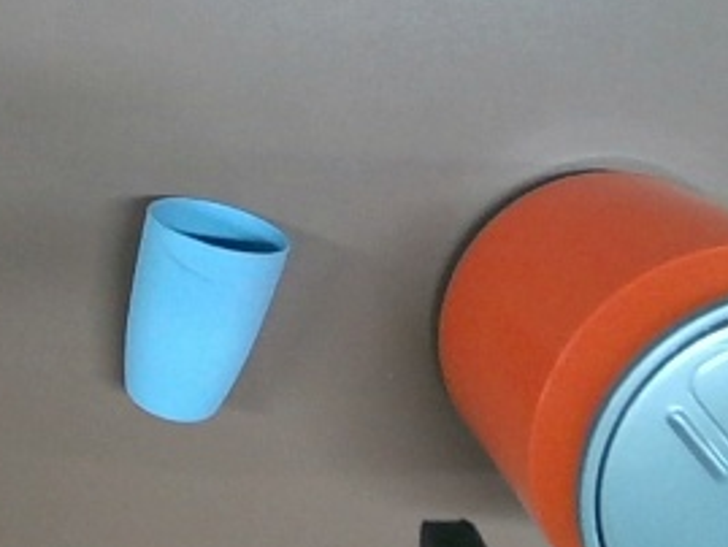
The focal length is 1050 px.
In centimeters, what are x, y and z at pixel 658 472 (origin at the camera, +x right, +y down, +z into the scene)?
(11.1, 7.5, 43.9)

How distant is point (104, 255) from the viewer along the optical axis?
589 mm

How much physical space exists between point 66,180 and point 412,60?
8.05 inches

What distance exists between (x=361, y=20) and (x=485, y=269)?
14.9cm

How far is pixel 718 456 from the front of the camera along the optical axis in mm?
440

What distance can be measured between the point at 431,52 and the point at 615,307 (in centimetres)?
19.7

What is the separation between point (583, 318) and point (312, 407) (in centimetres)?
21.5

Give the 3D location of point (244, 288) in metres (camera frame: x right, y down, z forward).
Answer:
(-0.061, 0.007, 0.537)

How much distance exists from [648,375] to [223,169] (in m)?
0.26

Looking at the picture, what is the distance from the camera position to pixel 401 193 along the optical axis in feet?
1.98

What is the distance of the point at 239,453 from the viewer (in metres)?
0.63

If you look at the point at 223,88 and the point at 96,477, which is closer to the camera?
the point at 223,88

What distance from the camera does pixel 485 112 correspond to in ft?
1.96

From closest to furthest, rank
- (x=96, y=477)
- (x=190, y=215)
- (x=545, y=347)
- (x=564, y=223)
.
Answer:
(x=545, y=347) → (x=564, y=223) → (x=190, y=215) → (x=96, y=477)

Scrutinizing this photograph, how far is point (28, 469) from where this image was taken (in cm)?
61.9

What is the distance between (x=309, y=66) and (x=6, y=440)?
11.17 inches

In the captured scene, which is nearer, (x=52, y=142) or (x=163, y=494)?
(x=52, y=142)

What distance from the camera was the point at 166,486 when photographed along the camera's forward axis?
0.63 meters

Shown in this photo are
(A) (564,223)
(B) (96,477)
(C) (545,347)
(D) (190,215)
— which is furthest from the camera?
(B) (96,477)

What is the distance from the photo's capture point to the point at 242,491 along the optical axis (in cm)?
64.1

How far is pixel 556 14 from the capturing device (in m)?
0.59

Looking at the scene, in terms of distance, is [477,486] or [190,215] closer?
[190,215]

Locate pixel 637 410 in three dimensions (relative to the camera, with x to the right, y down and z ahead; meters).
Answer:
(0.102, 0.051, 0.431)
